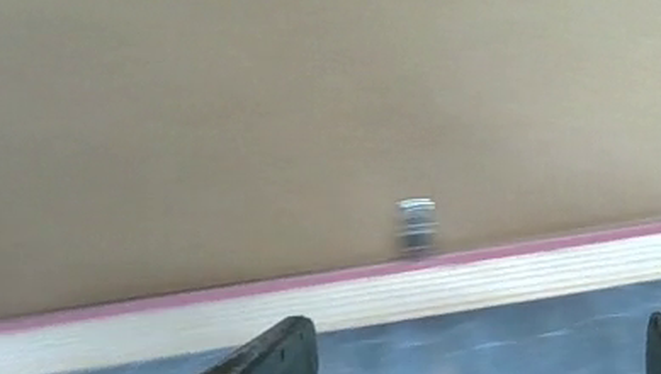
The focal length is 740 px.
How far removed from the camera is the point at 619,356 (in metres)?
0.240

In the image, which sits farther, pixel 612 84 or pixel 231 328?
pixel 231 328

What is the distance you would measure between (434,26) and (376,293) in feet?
0.271

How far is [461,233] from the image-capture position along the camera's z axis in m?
0.232

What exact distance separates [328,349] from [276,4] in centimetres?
10.8

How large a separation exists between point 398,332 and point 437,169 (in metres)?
0.056

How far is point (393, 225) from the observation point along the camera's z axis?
233 mm

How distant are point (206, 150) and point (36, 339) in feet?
0.261

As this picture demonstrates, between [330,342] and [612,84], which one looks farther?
[330,342]

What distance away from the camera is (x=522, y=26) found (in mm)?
217

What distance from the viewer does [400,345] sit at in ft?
0.794

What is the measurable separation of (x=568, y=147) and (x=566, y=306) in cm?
5.5

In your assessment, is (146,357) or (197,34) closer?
(197,34)

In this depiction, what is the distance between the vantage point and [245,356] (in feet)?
0.401

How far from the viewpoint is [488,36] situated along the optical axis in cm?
21.8

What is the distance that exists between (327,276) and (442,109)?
63 mm

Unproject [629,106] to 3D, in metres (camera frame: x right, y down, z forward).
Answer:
(0.094, -0.026, 0.221)

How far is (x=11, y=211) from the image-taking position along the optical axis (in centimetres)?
23.6

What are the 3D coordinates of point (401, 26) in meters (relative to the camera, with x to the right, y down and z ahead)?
(0.022, -0.047, 0.219)

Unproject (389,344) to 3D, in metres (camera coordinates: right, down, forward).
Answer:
(0.020, 0.052, 0.242)

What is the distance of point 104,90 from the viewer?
0.744ft
